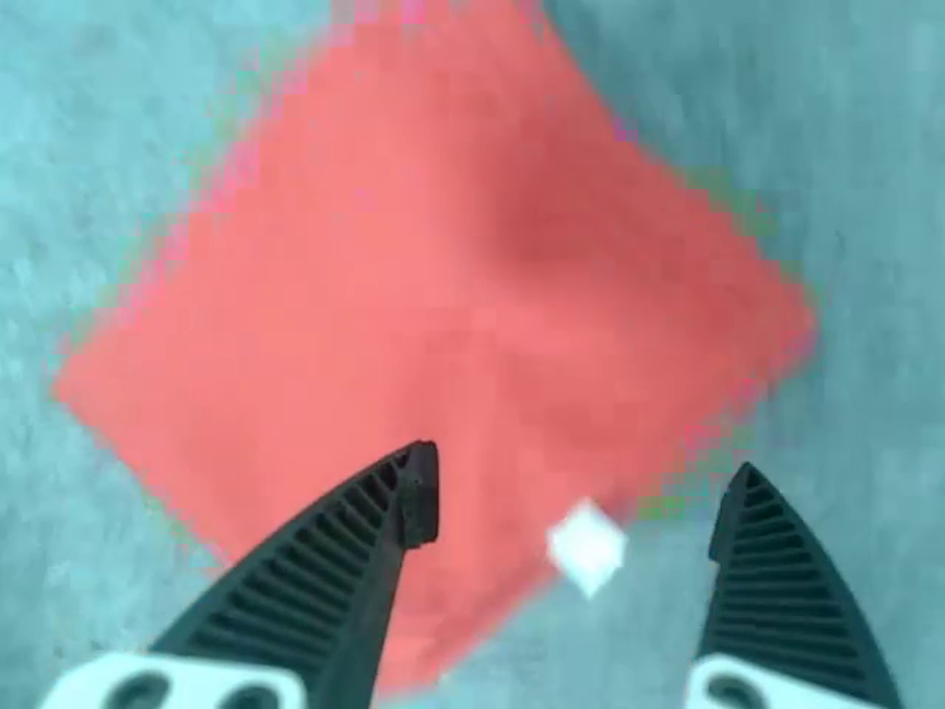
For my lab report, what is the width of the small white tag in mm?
Probably around 22 millimeters.

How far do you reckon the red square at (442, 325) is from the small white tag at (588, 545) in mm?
Around 80 millimeters.

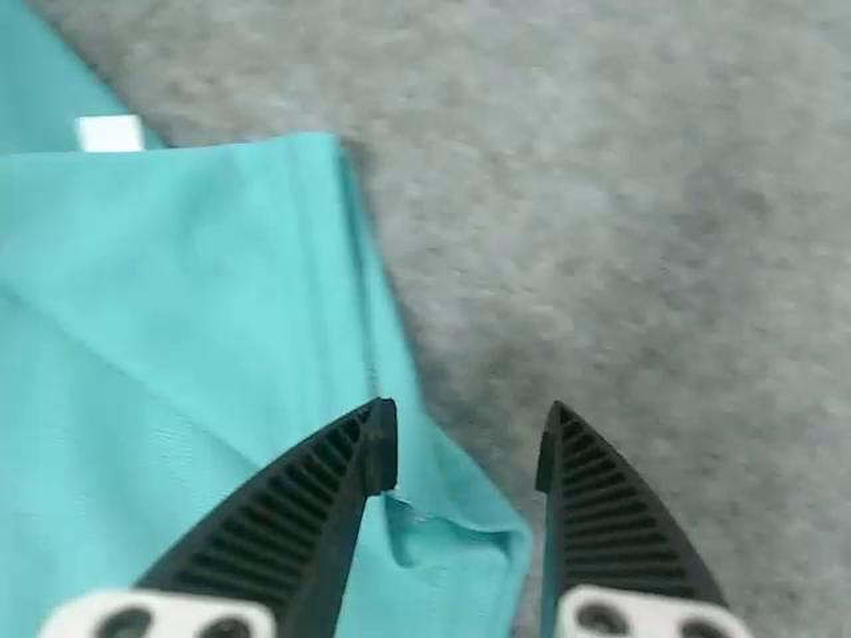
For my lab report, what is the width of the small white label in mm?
Probably around 10 millimeters.

